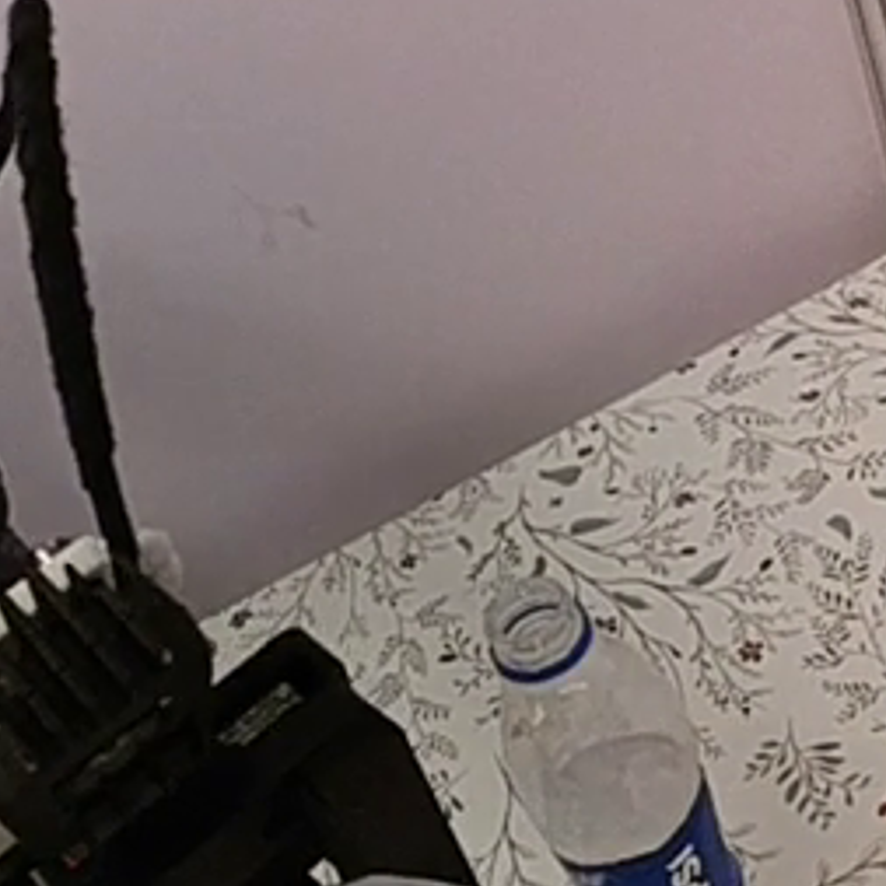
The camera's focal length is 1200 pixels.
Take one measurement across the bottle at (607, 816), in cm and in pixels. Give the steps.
Real span ~ 5.2 cm
Opposite edges: (551, 842), (701, 775)
Span in pixels = sqrt((701 - 551)**2 + (842 - 775)**2) = 164 px
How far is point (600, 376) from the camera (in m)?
0.871
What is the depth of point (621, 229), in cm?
81.9
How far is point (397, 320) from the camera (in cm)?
80.9
